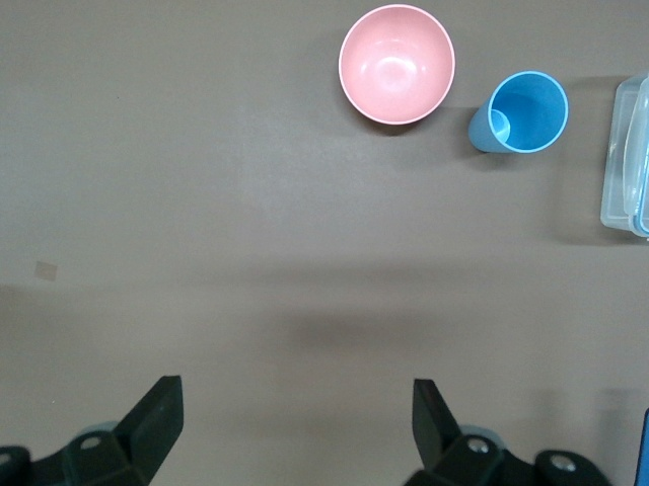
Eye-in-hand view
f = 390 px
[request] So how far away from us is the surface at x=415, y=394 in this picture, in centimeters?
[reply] 14.1 cm.
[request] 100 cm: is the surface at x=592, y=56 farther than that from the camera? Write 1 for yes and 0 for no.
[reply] 0
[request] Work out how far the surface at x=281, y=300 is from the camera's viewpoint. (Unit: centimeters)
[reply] 54.3 cm.
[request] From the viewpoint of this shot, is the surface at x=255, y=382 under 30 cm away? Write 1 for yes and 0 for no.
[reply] 0
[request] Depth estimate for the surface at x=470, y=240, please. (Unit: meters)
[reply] 0.528 m.
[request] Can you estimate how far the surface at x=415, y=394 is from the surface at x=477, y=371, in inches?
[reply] 18.2 in.
